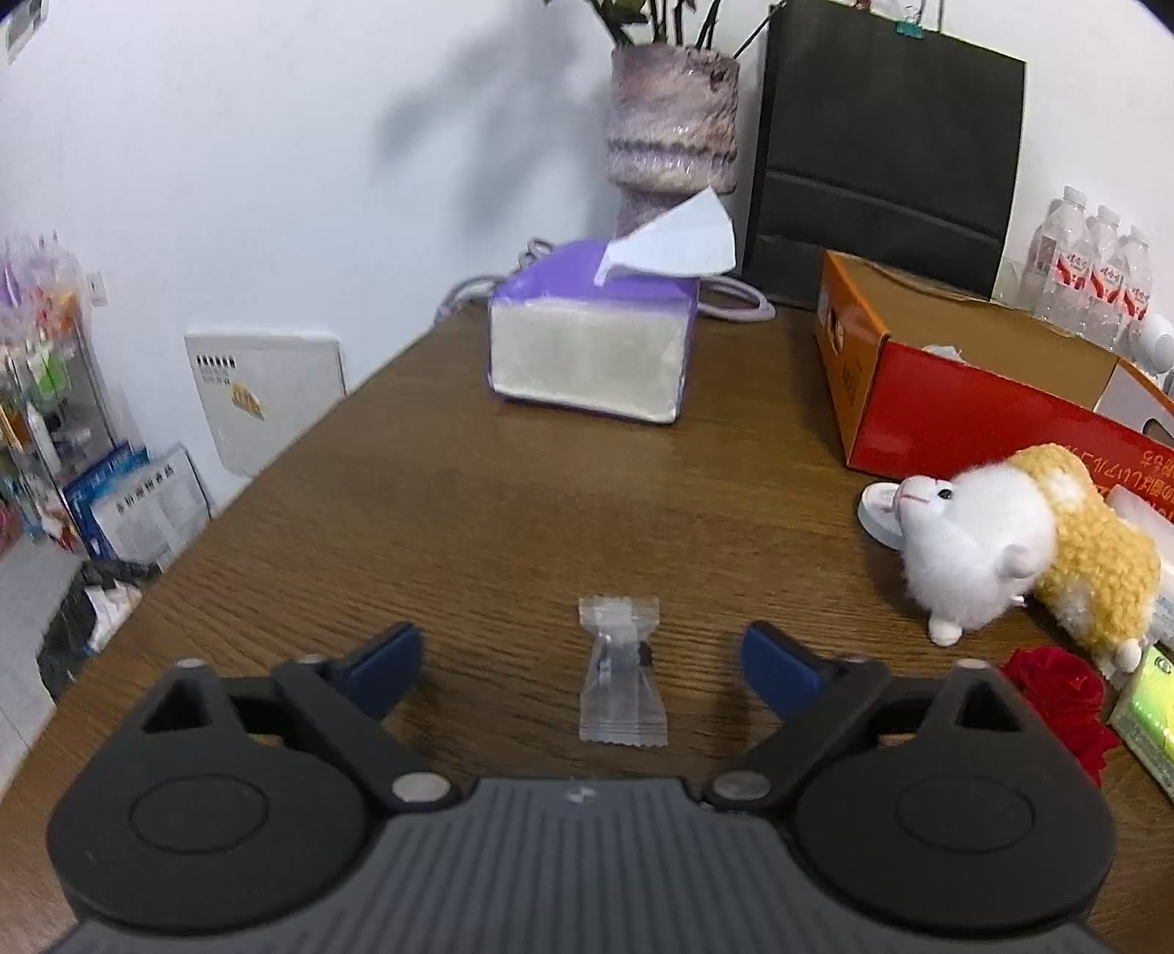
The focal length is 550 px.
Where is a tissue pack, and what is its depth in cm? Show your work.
Position in the image: (569, 339)
Opposite edges: (490, 307), (689, 341)
Apparent size = sqrt((689 - 490)^2 + (341 - 307)^2) = 202 px
Actual size ≈ 9.8 cm
Depth = focal length * actual size / apparent size = 550 * 9.8 / 202 = 26.7 cm
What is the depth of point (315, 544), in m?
0.20
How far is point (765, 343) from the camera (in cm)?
38.7
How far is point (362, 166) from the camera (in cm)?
60.4
